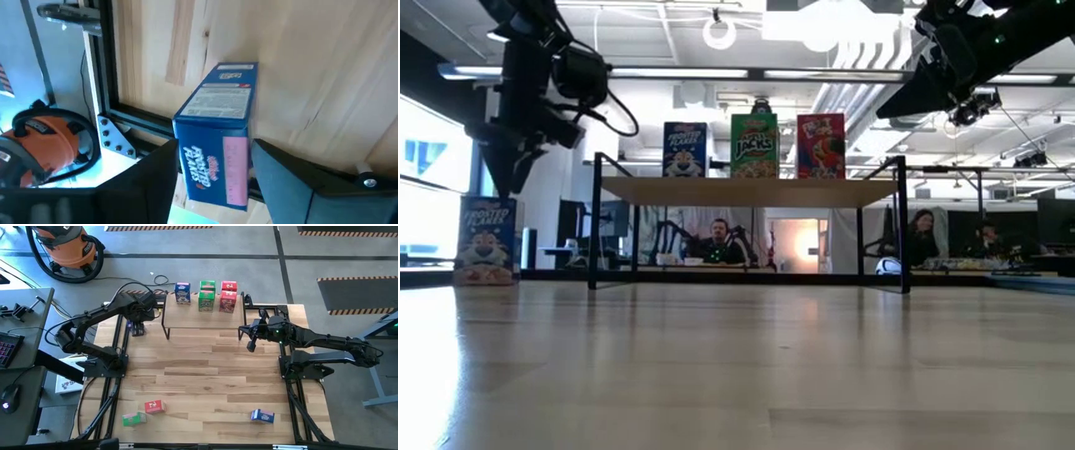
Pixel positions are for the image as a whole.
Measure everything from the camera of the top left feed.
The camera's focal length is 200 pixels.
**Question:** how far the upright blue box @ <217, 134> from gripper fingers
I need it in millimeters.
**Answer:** It measures 8 millimeters.

